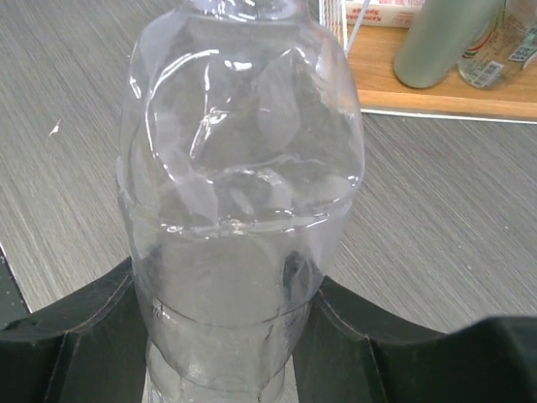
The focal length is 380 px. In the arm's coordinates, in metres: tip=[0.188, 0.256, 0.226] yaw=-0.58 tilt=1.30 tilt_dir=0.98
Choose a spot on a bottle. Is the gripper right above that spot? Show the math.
Bottle: at (460, 6)
Where the gripper would land: (221, 329)
Error right in the image ≈ 0.212 m
Error up in the image ≈ 0.261 m
Image right, in the arm's axes = (cos(yaw), sin(yaw)) = (cos(-0.58), sin(-0.58)) = (0.836, -0.548)
Image up, in the arm's axes = (-sin(yaw), cos(yaw)) = (0.548, 0.836)
Move = error right * image right + error up * image up = 0.212 * (0.836, -0.548) + 0.261 * (0.548, 0.836) = (0.320, 0.102) m
Target = tip + move = (0.188, 0.256) + (0.320, 0.102) = (0.508, 0.358) m
Distance to move = sqrt(0.320^2 + 0.102^2) = 0.336 m
Lined up (within 0.02 m)? 0.336 >= 0.02, so no
